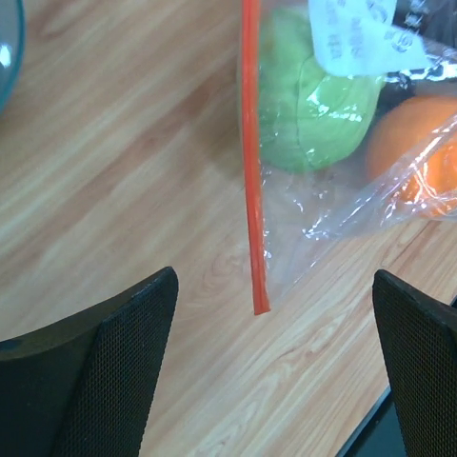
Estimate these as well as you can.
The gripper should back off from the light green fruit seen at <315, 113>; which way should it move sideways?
left
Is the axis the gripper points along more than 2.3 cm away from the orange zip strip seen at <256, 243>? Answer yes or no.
no
